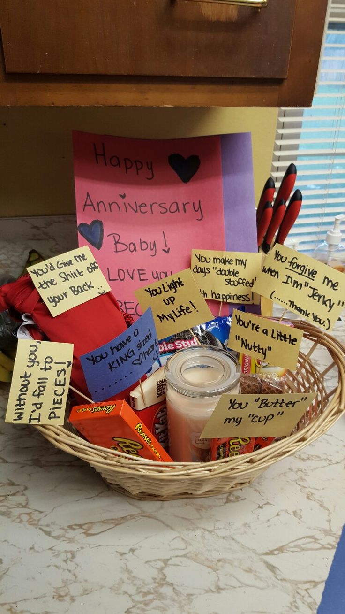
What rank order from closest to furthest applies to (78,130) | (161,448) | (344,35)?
(161,448), (78,130), (344,35)

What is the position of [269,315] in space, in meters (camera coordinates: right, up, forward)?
(0.19, -0.02, 0.91)

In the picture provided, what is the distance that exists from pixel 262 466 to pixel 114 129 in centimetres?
65

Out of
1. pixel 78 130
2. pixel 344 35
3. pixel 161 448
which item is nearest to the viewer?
pixel 161 448

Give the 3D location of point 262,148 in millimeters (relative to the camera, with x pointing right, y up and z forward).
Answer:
(184, 324, 967)

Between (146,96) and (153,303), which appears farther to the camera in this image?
(153,303)

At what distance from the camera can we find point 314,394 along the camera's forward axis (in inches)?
21.6

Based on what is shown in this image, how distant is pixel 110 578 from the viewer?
0.54 m

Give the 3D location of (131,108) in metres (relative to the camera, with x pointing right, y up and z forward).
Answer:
(-0.07, 0.36, 0.87)

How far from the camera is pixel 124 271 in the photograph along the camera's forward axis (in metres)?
0.79

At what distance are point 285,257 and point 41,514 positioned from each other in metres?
0.50

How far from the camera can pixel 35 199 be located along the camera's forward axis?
889 mm

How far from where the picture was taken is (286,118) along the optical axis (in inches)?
39.2

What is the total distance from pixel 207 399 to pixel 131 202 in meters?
0.38

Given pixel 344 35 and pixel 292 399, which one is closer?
pixel 292 399

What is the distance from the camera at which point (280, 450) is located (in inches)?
21.6

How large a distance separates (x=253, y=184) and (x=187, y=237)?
15cm

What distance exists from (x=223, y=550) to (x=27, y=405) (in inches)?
11.6

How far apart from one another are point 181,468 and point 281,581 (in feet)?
0.58

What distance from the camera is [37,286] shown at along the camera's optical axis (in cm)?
63

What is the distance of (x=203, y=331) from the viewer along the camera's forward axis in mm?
757

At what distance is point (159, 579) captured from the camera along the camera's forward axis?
537 mm

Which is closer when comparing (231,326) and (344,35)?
(231,326)
